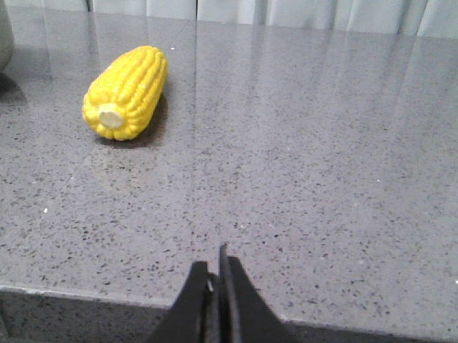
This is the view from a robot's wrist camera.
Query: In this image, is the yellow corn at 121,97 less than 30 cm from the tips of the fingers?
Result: yes
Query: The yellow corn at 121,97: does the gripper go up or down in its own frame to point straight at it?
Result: up
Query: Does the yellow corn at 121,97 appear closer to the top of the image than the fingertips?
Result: yes
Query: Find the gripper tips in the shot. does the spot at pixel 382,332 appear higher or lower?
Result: lower
